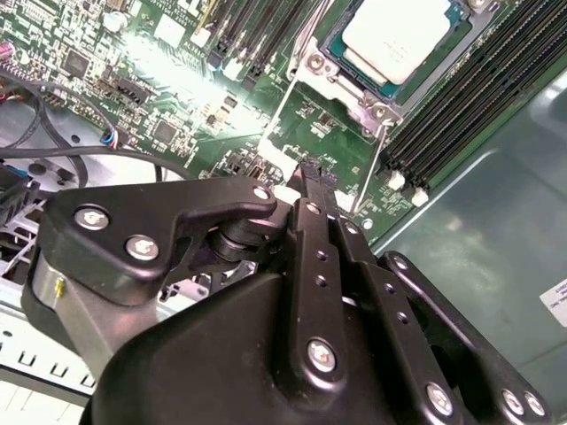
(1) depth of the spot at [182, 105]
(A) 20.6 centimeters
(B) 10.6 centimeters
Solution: A
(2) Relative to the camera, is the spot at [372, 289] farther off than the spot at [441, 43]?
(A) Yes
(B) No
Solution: B
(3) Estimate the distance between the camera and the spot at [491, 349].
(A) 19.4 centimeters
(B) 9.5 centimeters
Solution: B
